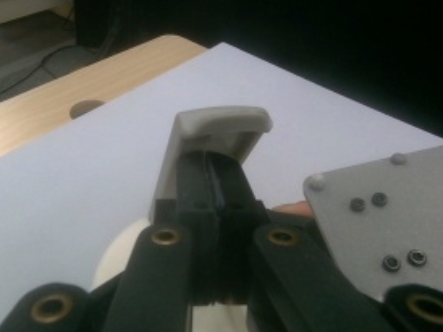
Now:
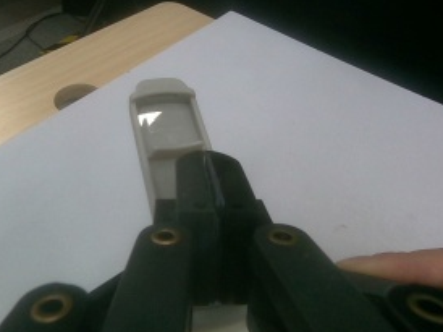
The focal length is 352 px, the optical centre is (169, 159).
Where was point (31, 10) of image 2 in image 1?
[47, 42]
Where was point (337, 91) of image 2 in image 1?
[310, 109]
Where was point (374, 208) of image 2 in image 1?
hidden
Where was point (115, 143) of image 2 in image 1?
[119, 145]
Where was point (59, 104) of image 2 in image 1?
[73, 115]
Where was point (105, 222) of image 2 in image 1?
[109, 203]
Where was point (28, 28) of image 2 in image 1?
[43, 58]
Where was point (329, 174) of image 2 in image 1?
[297, 173]
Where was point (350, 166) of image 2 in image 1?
[315, 167]
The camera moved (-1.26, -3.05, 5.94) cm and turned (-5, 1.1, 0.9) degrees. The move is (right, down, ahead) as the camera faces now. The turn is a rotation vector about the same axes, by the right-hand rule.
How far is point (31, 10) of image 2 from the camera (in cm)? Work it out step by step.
Match in image 1: (47, 42)
Lens distortion: small
Without the rotation = (47, 42) rotated by (5, -1.1, -0.9) degrees = (33, 8)
Parallax in x = 33 - 31 = 2 px, too small to triangulate
Depth ≈ 169.6 cm
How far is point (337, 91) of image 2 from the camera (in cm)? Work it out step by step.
Match in image 1: (310, 109)
Lens distortion: small
Without the rotation = (310, 109) rotated by (5, -1.1, -0.9) degrees = (303, 75)
Parallax in x = 303 - 337 = -34 px
Pixels from centre = 303 - 169 = 134 px
Depth = (focal length * move right - pixels from centre * move ahead) / parallax = (352 * (-1.26) - 134 * 5.94) / (-34) = (-443.52 - 795.96) / (-34) = -1239.48 / (-34) = 36.5 cm
